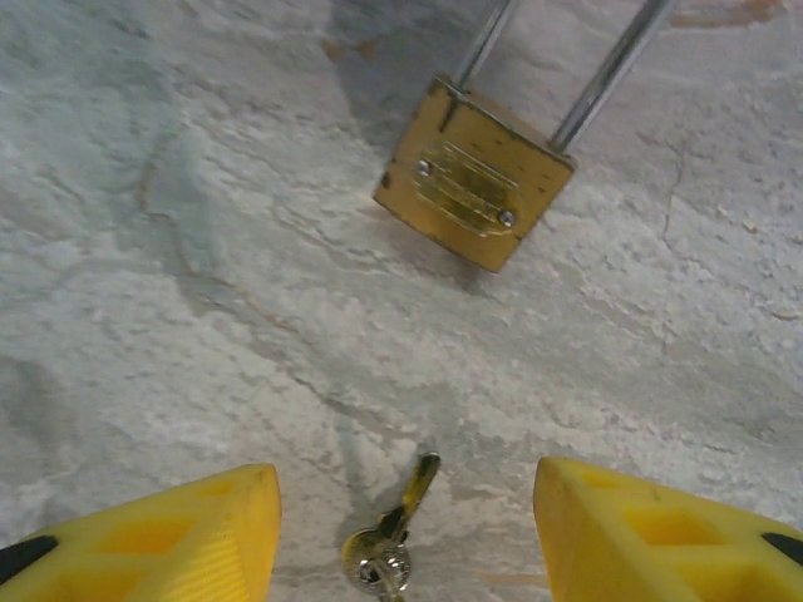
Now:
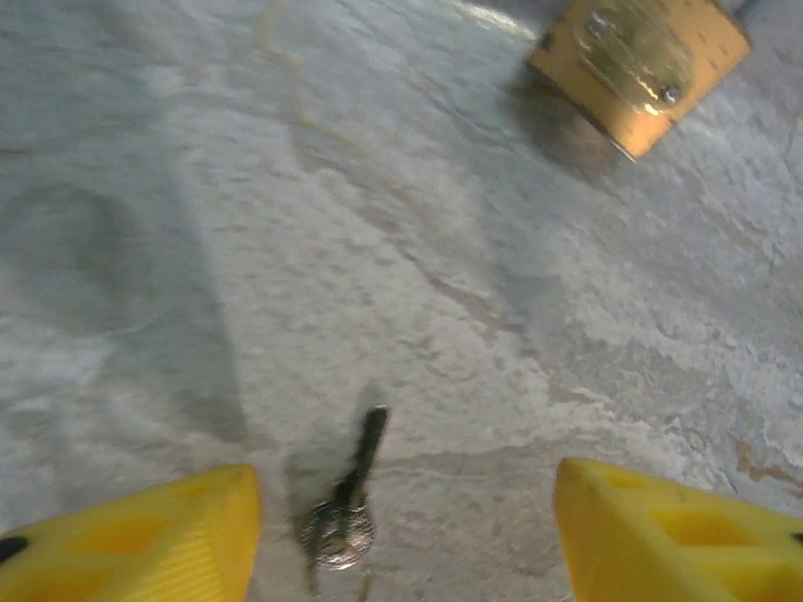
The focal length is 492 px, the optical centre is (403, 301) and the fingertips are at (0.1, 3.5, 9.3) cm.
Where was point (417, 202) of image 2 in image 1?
[301, 331]
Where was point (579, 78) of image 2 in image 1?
[420, 211]
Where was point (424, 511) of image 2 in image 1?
out of view
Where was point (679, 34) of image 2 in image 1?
[499, 168]
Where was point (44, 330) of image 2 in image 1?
out of view
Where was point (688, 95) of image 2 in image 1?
[525, 216]
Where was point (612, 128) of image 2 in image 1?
[463, 251]
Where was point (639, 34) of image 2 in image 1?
[462, 171]
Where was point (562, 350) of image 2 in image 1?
[459, 451]
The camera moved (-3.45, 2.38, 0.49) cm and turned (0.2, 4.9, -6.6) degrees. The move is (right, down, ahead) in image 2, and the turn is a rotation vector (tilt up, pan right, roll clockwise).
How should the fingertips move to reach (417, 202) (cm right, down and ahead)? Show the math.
Match in image 1: (301, 331)
Lens distortion: small
With the camera's turn undone = (301, 331) rotated by (-0.2, -4.9, 6.6) degrees = (253, 319)
Shift in x = 253 - 417 = -164 px
Pixels from centre = 253 - 403 = -150 px
Depth = (focal length * move right - pixels from centre * move ahead) / shift = (492 * (-3.45) - (-150) * 0.49) / (-164) = (-1697.4 - (-73.5)) / (-164) = -1623.9 / (-164) = 9.9 cm
Right of the camera = (x - centre x) * depth / focal length = (417 - 403) * 9.9 / 492 = 0.3 cm
Down from the camera = (y - centre y) * depth / focal length = (202 - 301) * 9.9 / 492 = -2.0 cm
From the fingertips = (right, down, depth) - fingertips = (0.3, -2.0, 9.9) - (0.1, 3.5, 9.3) = (0.2, -5.5, 0.6) cm
If I closed now, would that point be between the fingertips? no
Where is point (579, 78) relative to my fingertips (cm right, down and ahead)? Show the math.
Match in image 1: (420, 211)
Lens distortion: small
With the camera's turn undone = (420, 211) rotated by (-0.2, -4.9, 6.6) degrees = (388, 213)
Shift in x = 388 - 579 = -191 px
Pixels from centre = 388 - 403 = -15 px
Depth = (focal length * move right - pixels from centre * move ahead) / shift = (492 * (-3.45) - (-15) * 0.49) / (-191) = (-1697.4 - (-7.35)) / (-191) = -1690.05 / (-191) = 8.8 cm
Right of the camera = (x - centre x) * depth / focal length = (579 - 403) * 8.8 / 492 = 3.1 cm
Down from the camera = (y - centre y) * depth / focal length = (78 - 301) * 8.8 / 492 = -4.0 cm
From the fingertips = (right, down, depth) - fingertips = (3.1, -4.0, 8.8) - (0.1, 3.5, 9.3) = (3.0, -7.5, -0.5) cm
If I closed now, would that point be between the fingertips? no
